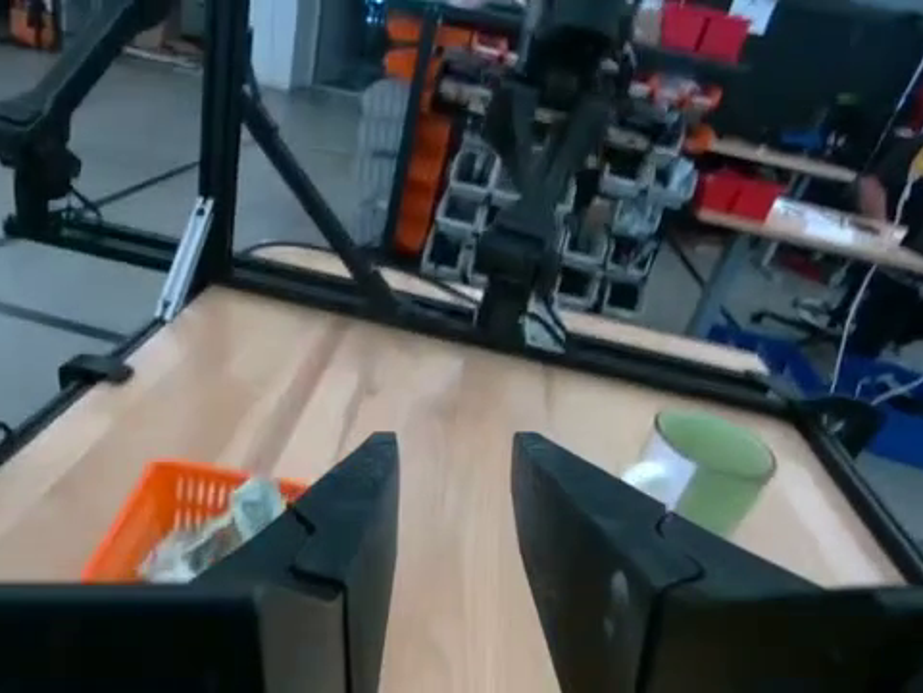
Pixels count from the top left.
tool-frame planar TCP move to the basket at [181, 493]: Left by 5.9 inches, down by 6.9 inches.
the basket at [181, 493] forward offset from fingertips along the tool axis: 10.1 inches.
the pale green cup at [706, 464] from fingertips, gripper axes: Right by 8.2 inches, down by 6.6 inches, forward by 11.0 inches.
